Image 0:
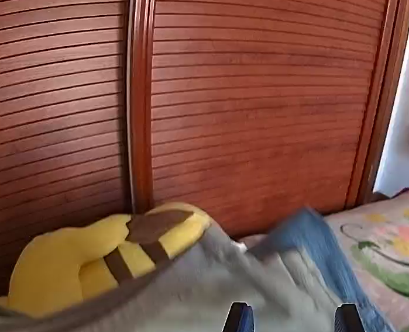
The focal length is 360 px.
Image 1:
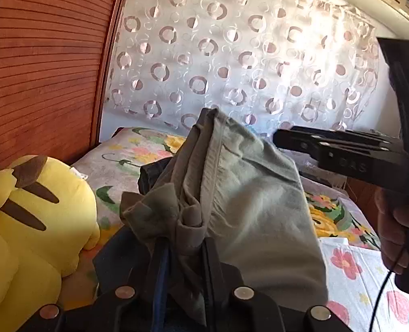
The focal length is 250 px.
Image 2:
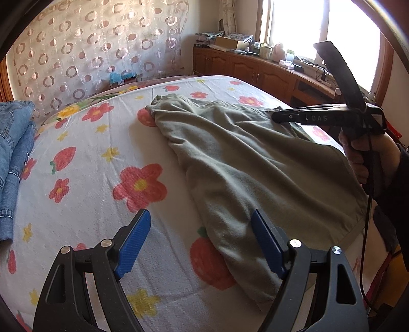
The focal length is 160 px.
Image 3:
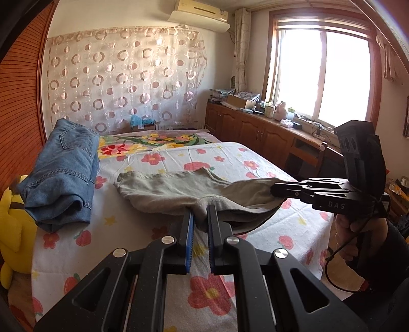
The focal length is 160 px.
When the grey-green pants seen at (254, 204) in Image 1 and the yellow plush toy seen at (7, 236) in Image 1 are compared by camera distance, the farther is the yellow plush toy.
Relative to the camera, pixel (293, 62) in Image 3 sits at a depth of 1309 mm.
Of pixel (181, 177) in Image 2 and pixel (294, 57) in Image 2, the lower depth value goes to pixel (181, 177) in Image 2.
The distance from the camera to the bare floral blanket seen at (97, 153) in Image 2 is 160 mm.
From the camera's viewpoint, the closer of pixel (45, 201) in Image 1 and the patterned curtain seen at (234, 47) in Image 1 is pixel (45, 201) in Image 1.
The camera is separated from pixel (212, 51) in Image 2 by 1360 mm.
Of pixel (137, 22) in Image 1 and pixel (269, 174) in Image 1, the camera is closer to pixel (269, 174) in Image 1.
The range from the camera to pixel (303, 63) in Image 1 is 1682 mm.
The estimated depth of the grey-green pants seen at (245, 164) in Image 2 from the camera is 137 mm.
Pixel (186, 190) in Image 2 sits 135 mm from the camera.
